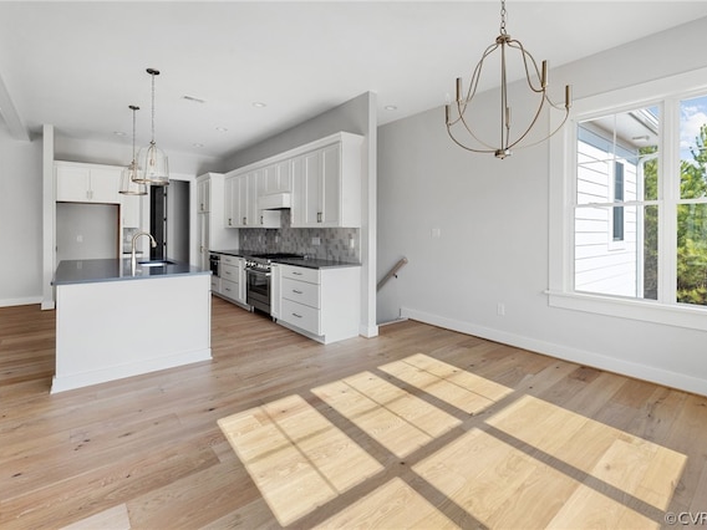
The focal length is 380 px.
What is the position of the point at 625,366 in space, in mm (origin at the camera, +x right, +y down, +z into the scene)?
(2298, 858, 3214)

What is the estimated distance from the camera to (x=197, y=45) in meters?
3.20

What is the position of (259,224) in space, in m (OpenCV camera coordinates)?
(-1.51, -0.65, 5.96)

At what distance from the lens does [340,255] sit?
4923 millimetres

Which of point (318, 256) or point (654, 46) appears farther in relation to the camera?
point (318, 256)

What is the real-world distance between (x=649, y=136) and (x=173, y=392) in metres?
4.34

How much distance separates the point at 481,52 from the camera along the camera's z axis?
3.32 m

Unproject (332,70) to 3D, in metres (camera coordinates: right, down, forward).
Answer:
(-0.21, -1.92, 3.69)

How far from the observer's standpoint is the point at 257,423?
2.36 m

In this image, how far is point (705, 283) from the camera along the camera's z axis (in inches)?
115

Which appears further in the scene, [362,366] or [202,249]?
[202,249]

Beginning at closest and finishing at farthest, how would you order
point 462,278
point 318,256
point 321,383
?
point 321,383 < point 462,278 < point 318,256

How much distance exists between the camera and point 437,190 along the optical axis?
185 inches

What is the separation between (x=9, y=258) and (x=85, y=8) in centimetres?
504

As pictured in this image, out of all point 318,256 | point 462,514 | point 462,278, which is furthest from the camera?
point 318,256

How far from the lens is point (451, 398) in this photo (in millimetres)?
2749

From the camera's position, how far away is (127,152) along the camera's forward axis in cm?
683

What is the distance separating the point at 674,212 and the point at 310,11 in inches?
126

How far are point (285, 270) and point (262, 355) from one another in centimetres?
128

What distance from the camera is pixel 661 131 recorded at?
3.05 meters

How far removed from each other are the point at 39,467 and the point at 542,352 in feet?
13.0

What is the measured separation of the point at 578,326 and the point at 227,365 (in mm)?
3249

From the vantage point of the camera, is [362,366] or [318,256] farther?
[318,256]
